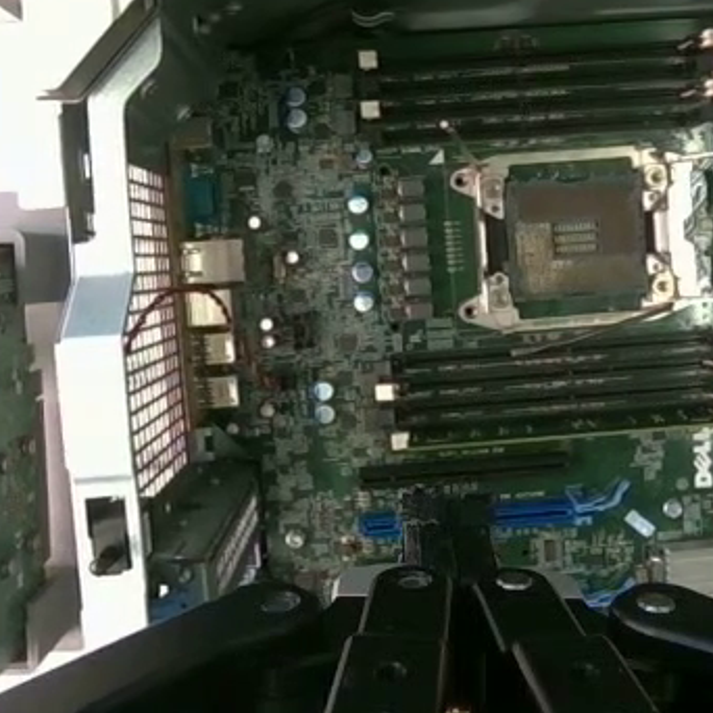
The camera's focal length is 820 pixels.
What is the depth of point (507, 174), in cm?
34.9
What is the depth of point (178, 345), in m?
0.312
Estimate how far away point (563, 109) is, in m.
0.347
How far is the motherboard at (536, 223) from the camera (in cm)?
35.3
